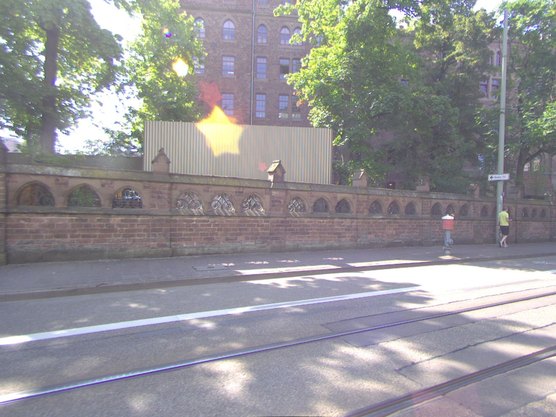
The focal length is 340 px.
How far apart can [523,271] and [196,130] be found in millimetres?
11695

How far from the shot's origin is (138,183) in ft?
30.3

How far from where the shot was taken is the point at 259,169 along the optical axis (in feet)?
44.7

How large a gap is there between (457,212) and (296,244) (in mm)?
8707

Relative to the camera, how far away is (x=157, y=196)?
9.38m

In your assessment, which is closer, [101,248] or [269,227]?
[101,248]

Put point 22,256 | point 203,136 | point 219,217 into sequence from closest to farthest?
point 22,256 < point 219,217 < point 203,136

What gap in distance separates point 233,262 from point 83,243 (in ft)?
12.1

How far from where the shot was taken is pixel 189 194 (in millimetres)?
11956

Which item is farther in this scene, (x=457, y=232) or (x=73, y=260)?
(x=457, y=232)

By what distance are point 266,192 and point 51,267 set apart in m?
5.78

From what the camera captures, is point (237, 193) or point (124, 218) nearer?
point (124, 218)

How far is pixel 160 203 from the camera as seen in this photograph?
9.38 meters

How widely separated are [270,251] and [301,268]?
7.26ft

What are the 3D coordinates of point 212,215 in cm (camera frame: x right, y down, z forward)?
(-190, 21, 1008)

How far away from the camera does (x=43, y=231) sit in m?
8.33

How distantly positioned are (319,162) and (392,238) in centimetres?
411

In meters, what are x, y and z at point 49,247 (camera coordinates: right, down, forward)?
(-5.35, 0.89, 8.31)

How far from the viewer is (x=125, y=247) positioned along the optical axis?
9.03m

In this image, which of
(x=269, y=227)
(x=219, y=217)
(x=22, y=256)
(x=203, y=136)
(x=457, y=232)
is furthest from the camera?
(x=457, y=232)

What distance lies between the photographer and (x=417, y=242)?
14.0 metres

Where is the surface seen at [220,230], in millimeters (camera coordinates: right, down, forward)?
(-1685, 640, 10203)

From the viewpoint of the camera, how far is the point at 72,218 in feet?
28.1
